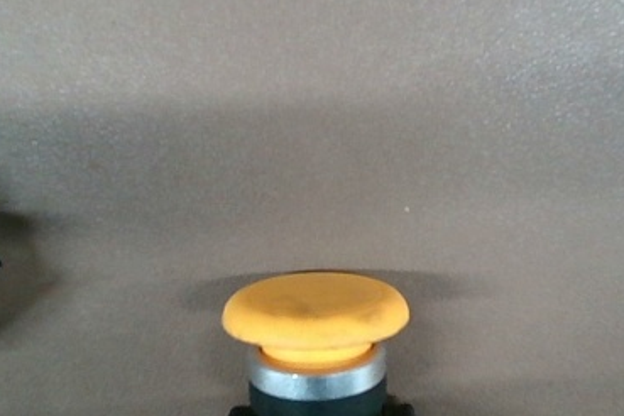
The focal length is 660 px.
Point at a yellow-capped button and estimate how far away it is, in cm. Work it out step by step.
Pixel: (313, 322)
Edge pixels: (222, 322), (406, 322)
Size in pixels = 406 − 222 = 184 px
Physical size ≈ 3.9 cm
Distance from the camera = focal length × physical size / size in pixels = 660 × 3.9 / 184 = 14.0 cm
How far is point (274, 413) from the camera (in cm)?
13.3
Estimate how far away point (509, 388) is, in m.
0.16
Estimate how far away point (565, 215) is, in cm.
15.3
